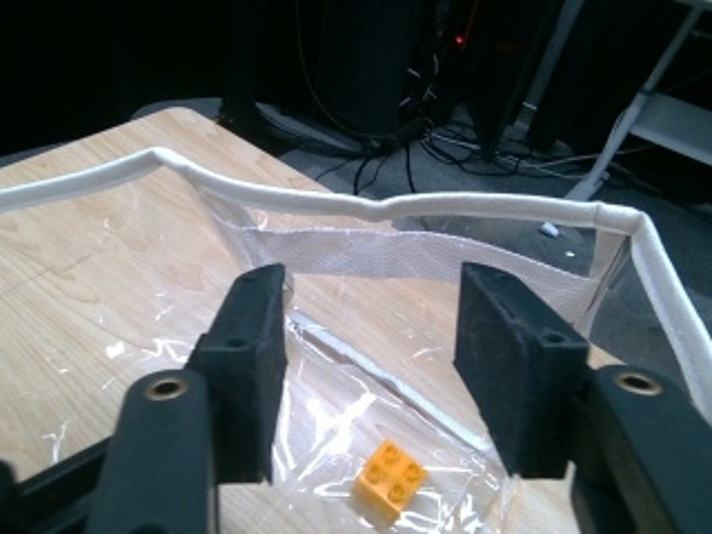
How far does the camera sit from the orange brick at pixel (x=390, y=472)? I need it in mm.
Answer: 284 millimeters
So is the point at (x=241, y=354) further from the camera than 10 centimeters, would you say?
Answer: no
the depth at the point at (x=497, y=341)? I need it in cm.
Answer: 8.4 centimeters
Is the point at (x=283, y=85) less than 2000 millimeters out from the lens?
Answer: yes
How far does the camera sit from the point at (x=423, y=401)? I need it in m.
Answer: 0.338 meters
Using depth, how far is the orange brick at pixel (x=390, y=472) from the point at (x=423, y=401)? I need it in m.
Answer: 0.067 meters
